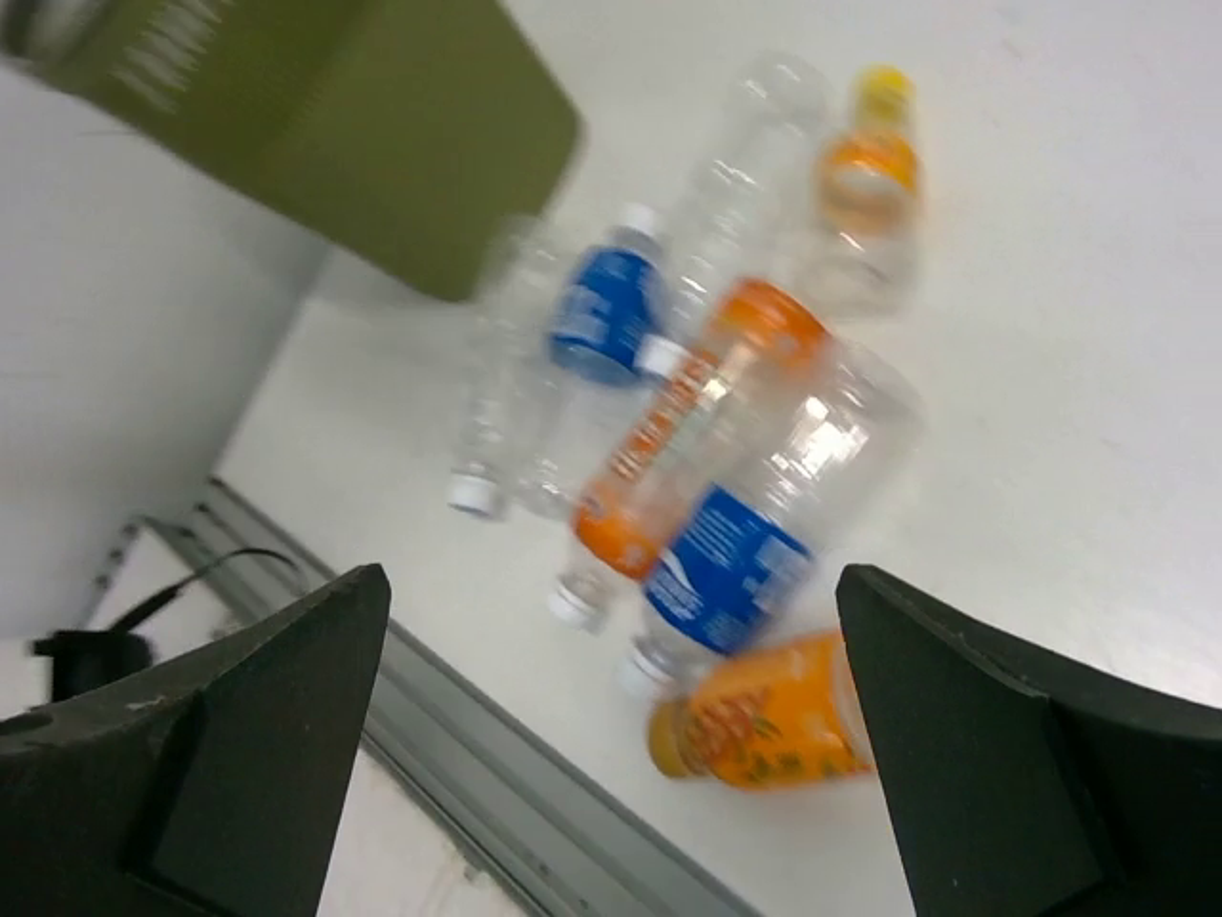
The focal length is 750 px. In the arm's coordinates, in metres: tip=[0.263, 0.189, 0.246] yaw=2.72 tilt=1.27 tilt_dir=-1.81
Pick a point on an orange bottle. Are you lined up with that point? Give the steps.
Orange bottle: at (760, 339)
Spot straight below the gripper: (898, 682)
Offset right in the image ≈ -0.035 m
Offset up in the image ≈ 0.173 m
Image right, in the arm's axes = (cos(yaw), sin(yaw)) = (cos(2.72), sin(2.72)) = (-0.912, 0.409)
Image up, in the arm's axes = (-sin(yaw), cos(yaw)) = (-0.409, -0.912)
Move = offset right × image right + offset up × image up = -0.035 × (-0.912, 0.409) + 0.173 × (-0.409, -0.912) = (-0.039, -0.172) m
Target = tip + move = (0.263, 0.189) + (-0.039, -0.172) = (0.224, 0.017) m
Length of the move = √((-0.039)² + (-0.172)²) = 0.176 m
Lined up (within 0.02 m)? 0.176 ≥ 0.02, so no
